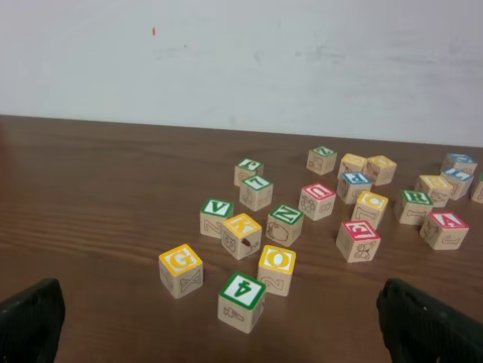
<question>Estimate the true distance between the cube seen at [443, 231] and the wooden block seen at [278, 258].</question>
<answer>About 18.5 cm.</answer>
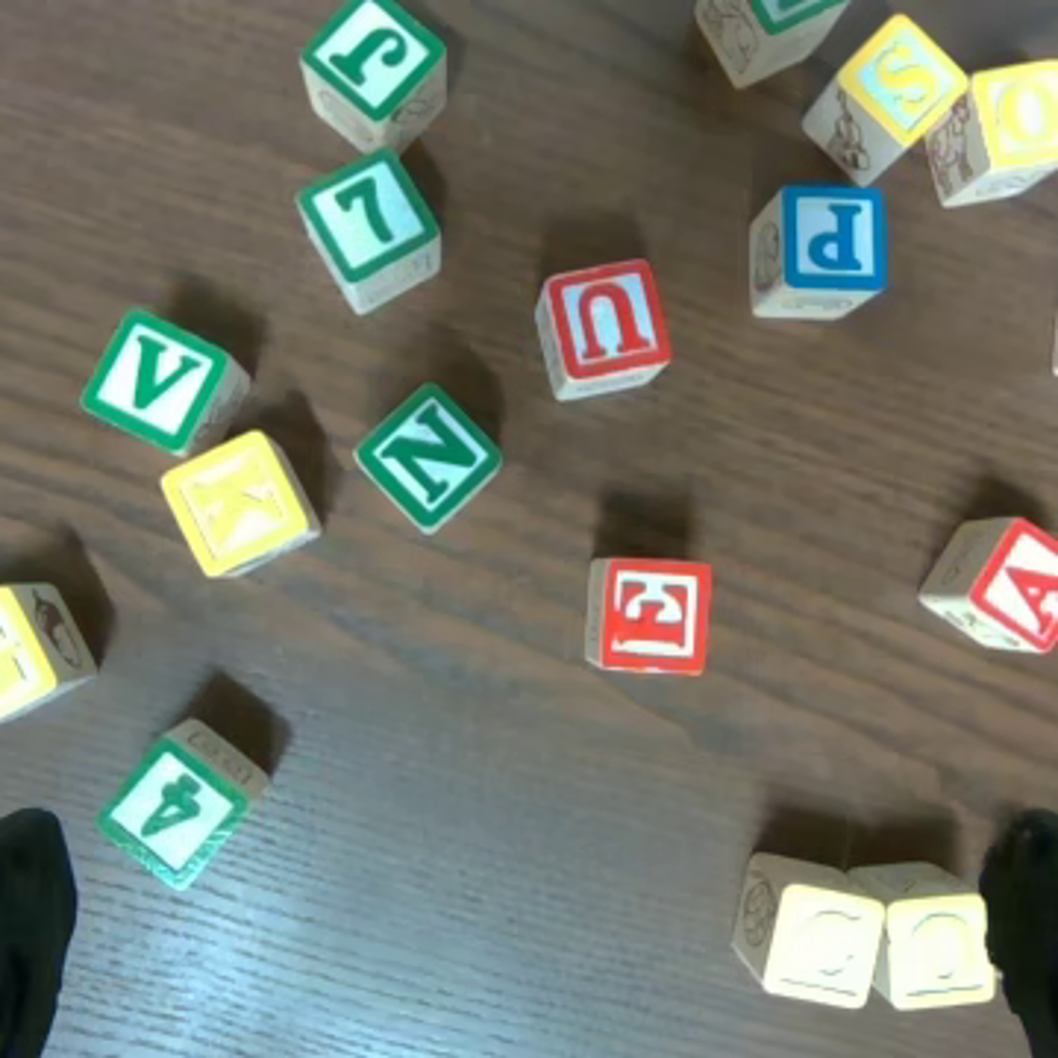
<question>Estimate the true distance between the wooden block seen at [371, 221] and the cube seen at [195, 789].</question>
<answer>About 15.7 cm.</answer>
